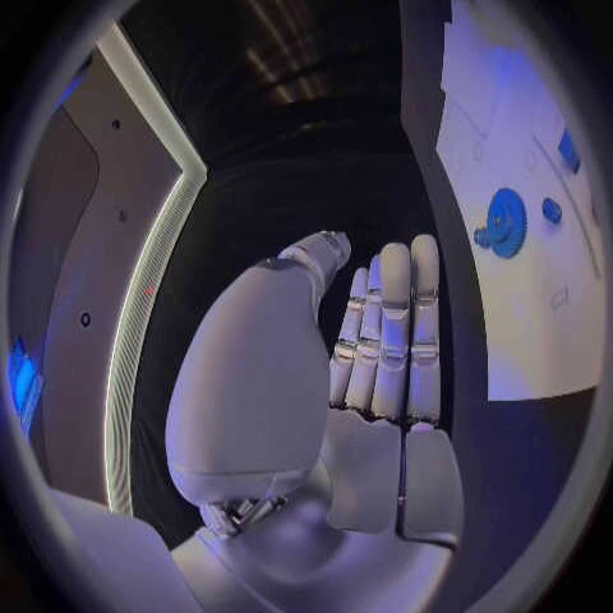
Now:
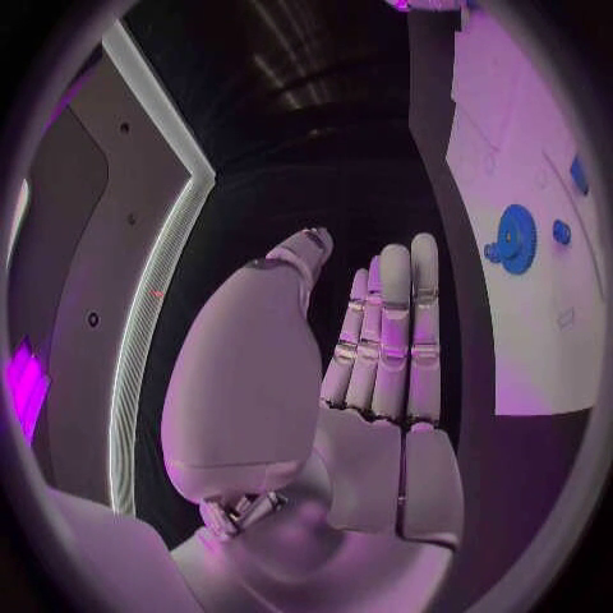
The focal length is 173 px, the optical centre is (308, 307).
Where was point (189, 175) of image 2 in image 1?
[180, 171]
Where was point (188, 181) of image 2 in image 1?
[179, 177]
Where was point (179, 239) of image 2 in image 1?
[170, 236]
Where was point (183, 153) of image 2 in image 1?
[174, 150]
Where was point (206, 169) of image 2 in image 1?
[197, 164]
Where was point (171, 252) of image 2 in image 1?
[163, 249]
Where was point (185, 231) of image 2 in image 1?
[177, 228]
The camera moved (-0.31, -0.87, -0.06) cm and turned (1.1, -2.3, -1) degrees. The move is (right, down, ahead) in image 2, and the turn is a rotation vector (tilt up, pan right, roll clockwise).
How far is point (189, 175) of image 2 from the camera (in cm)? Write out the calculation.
Match in image 1: (180, 171)
Lens distortion: too large to triangulate
Estimated depth ≈ 121.2 cm
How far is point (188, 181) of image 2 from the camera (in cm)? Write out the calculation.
Match in image 1: (179, 177)
Lens distortion: too large to triangulate
Estimated depth ≈ 120.7 cm
